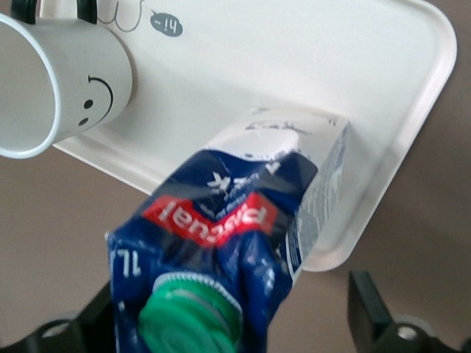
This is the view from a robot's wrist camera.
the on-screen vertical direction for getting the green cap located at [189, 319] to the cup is up
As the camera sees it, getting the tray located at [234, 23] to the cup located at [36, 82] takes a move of 16.0 cm to the left, 4.0 cm down and 2.0 cm forward.
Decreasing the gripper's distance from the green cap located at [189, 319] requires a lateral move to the left.
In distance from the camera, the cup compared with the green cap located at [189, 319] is farther.
